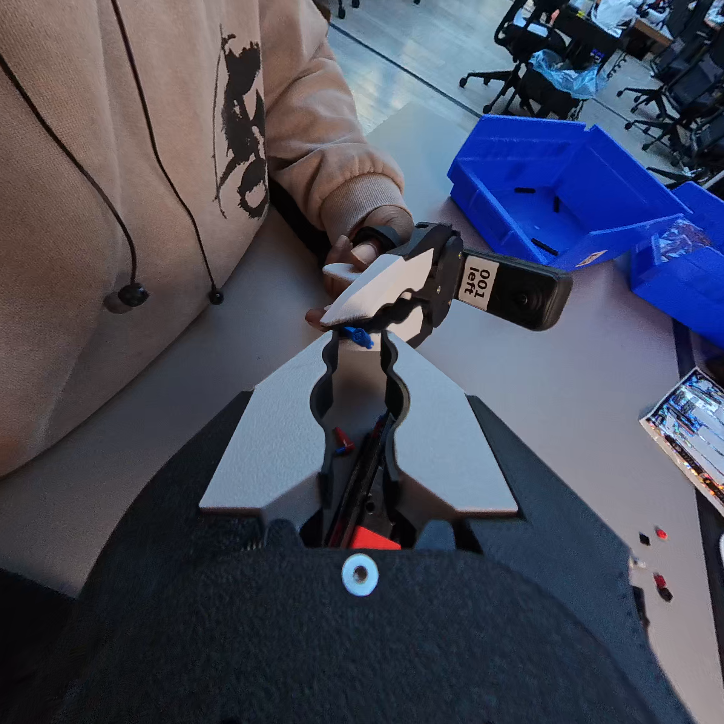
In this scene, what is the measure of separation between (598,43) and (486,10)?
135.95 inches

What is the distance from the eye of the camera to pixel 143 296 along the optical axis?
0.579 feet

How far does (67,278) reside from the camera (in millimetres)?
147

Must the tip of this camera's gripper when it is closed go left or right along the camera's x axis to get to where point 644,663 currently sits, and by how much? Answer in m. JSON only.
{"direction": "right", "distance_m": 0.041}

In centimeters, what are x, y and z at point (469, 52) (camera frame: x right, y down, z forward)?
(108.2, -310.5, 305.2)

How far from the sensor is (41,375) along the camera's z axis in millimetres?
160

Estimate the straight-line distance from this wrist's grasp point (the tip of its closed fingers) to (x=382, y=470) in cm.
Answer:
10.1

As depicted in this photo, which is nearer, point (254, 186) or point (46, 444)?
point (46, 444)

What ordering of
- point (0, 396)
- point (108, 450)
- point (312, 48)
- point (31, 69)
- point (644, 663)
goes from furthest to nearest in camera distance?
1. point (312, 48)
2. point (108, 450)
3. point (0, 396)
4. point (31, 69)
5. point (644, 663)

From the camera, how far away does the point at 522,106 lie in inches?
99.37

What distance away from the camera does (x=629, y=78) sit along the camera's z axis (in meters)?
4.15

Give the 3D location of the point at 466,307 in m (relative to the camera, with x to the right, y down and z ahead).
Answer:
(0.127, -0.066, 0.369)

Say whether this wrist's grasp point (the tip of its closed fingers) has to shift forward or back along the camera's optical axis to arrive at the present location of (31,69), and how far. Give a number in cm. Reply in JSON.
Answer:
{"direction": "back", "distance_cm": 4.7}

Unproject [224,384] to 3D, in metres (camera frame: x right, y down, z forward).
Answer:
(-0.112, 0.018, 0.247)

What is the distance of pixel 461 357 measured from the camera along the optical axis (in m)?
0.33

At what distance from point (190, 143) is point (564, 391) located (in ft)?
1.37

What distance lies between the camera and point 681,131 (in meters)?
3.37

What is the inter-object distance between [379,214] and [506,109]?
301.9cm

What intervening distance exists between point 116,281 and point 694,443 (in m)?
0.59

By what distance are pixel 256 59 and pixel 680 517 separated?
576mm

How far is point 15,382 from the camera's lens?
151 millimetres

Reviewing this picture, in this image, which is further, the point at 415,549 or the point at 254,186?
the point at 254,186

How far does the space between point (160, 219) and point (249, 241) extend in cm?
11.2

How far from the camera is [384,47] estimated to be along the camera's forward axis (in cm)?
253.7

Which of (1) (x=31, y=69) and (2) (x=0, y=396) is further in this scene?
(2) (x=0, y=396)

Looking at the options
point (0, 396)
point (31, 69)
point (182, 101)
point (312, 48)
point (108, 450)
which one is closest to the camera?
point (31, 69)

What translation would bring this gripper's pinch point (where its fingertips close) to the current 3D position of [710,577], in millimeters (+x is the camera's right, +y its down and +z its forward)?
(338, 224, 142)
